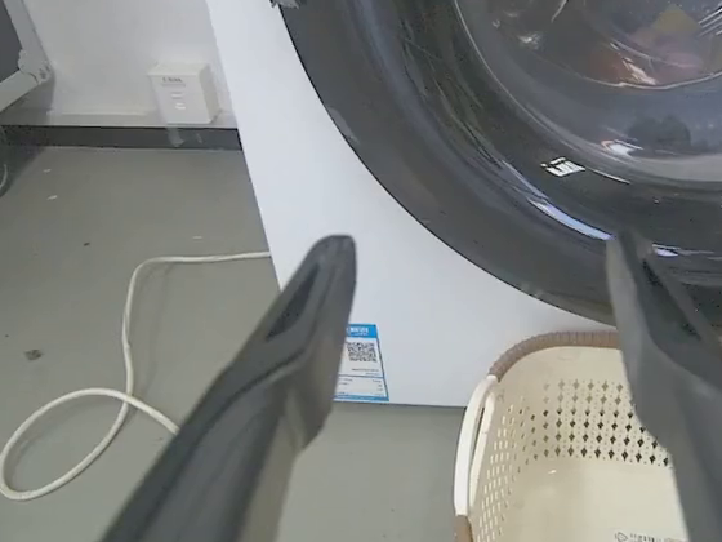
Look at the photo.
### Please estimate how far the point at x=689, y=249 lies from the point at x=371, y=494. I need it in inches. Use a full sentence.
The point at x=689, y=249 and the point at x=371, y=494 are 15.1 in apart.

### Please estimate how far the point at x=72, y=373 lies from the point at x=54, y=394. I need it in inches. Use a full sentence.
The point at x=72, y=373 and the point at x=54, y=394 are 1.2 in apart.

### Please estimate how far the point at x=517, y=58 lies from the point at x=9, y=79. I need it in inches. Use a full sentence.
The point at x=517, y=58 and the point at x=9, y=79 are 39.2 in apart.

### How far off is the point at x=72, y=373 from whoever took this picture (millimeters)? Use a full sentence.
From the lens, the point at x=72, y=373 is about 831 mm away.

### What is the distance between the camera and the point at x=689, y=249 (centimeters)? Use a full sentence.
Seen from the camera, the point at x=689, y=249 lies at a depth of 39.5 cm.

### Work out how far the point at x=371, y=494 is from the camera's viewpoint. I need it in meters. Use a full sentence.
The point at x=371, y=494 has a depth from the camera of 0.626 m.

